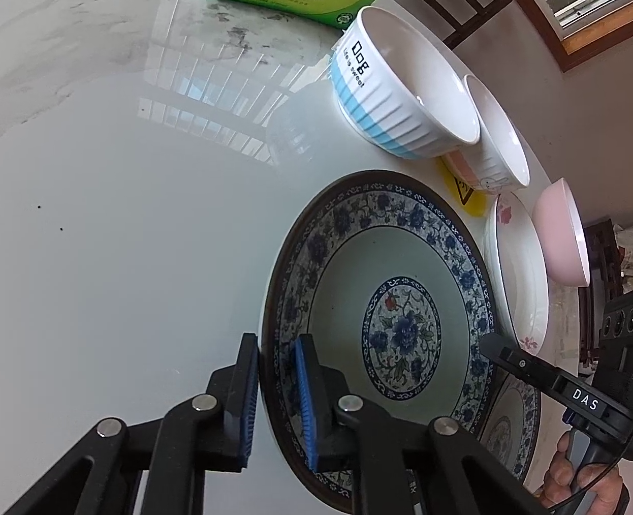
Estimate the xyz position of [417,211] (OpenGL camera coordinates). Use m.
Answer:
(0.066, 0.029, -0.194)

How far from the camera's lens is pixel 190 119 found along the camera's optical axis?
0.456 feet

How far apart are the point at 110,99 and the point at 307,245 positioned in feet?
0.408

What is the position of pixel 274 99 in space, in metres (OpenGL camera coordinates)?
(-0.023, 0.096, -0.172)

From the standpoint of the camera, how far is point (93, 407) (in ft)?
0.292

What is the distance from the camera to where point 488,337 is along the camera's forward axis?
20.4cm

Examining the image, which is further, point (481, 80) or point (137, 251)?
point (481, 80)

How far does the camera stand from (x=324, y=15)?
212 millimetres

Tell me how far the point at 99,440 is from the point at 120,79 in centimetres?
16.4

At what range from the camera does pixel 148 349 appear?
4.25 inches

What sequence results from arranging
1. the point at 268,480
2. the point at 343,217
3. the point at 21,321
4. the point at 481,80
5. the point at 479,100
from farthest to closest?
the point at 481,80 → the point at 479,100 → the point at 343,217 → the point at 268,480 → the point at 21,321

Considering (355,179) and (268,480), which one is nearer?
(268,480)

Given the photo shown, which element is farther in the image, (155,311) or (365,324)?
(365,324)

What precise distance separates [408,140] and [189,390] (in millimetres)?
174

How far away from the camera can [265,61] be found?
0.581 ft

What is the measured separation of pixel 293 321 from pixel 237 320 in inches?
0.98

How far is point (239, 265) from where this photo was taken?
0.138 metres

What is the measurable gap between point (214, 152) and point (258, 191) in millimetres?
30

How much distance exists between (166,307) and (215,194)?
57 mm

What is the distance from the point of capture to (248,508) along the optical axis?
111 mm

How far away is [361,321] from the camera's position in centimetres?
16.5

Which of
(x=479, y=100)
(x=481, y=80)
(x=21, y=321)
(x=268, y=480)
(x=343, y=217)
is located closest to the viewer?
(x=21, y=321)

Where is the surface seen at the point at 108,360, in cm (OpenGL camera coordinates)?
(-8.0, -4.1, -9.8)
